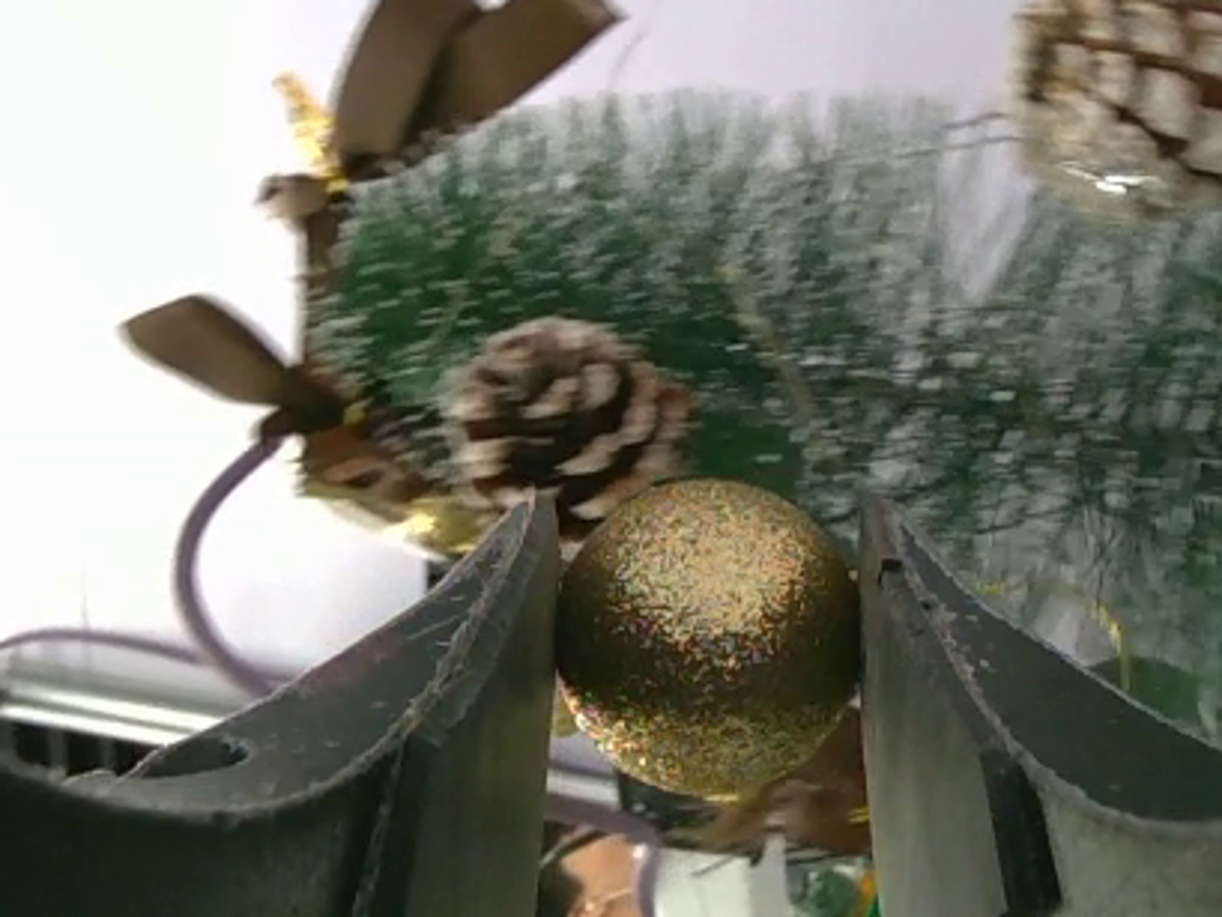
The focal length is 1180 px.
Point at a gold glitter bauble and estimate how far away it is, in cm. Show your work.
Position in the image: (706, 607)
Opposite edges: (708, 482), (708, 796)
Apparent size = 796 − 482 = 314 px
Real size ≈ 3.5 cm
Depth = focal length × real size ÷ apparent size = 1180 × 3.5 ÷ 314 = 13.2 cm
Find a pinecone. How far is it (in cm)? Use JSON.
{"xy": [1172, 79], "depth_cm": 15.9}
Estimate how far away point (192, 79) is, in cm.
77.3
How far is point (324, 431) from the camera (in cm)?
25.6
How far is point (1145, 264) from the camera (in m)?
0.190
